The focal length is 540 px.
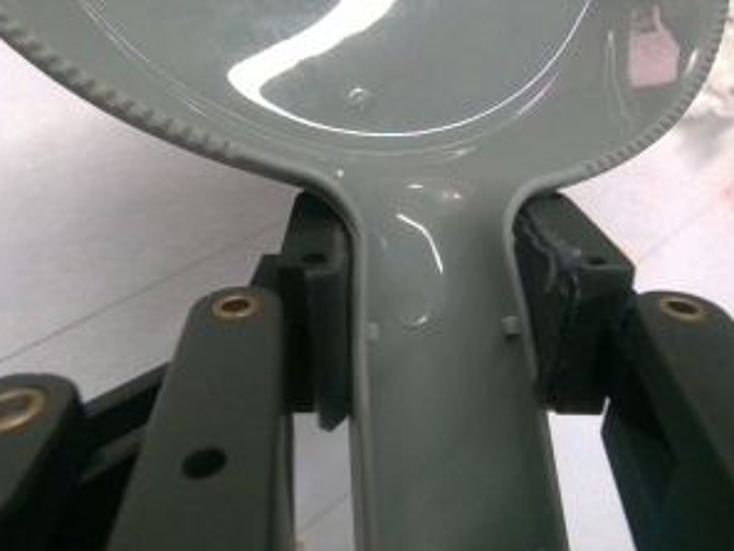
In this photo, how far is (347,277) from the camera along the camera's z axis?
88 millimetres

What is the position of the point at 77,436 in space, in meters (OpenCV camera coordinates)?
(-0.033, 0.018, 0.063)

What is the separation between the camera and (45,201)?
7.47 inches

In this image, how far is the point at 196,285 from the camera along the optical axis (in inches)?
7.25

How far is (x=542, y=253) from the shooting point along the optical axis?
89 millimetres

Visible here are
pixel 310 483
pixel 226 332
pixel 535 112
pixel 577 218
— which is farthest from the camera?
pixel 310 483

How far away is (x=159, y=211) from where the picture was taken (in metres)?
0.195

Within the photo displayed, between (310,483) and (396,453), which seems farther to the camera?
(310,483)

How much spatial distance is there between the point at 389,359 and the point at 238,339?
0.028 m

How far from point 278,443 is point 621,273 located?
2.17 inches

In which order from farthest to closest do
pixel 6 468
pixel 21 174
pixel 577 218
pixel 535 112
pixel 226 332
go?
pixel 21 174 > pixel 535 112 > pixel 577 218 > pixel 226 332 > pixel 6 468

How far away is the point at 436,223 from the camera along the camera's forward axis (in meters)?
0.099

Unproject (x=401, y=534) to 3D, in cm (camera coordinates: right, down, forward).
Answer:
(0.5, 3.8, 7.8)

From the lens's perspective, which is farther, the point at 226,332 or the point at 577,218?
the point at 577,218

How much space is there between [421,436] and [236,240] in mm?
130

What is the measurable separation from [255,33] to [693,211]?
21.3cm

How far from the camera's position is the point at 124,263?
0.603 feet

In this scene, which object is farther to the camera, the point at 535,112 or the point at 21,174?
the point at 21,174

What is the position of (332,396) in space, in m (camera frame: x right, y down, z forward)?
(-0.005, 0.019, 0.085)

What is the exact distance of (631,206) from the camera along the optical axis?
0.758 feet

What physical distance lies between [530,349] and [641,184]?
0.614 ft

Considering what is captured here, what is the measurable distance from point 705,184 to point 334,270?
23.6 centimetres

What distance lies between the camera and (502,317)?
9.1 cm
